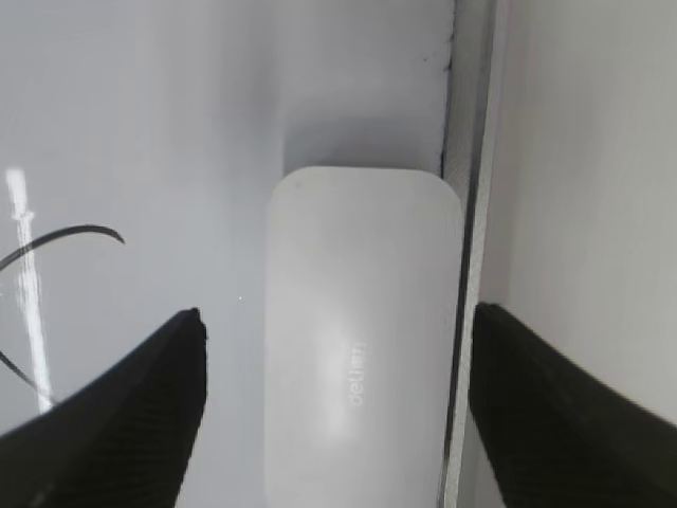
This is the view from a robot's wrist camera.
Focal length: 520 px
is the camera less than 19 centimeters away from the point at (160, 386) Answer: Yes.
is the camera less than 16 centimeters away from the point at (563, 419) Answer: Yes.
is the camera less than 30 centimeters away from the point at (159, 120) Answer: Yes.
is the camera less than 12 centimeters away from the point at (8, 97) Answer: No.
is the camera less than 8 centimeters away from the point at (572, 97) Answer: No.
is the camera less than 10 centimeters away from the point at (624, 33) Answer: No.
